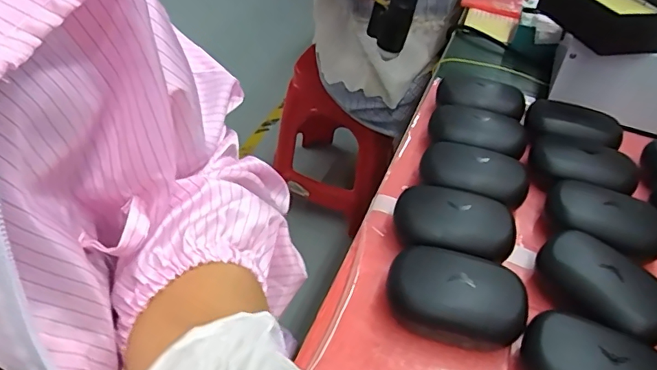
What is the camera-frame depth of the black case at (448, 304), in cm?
31.2
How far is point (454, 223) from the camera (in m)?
0.34
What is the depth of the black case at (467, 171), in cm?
39.9
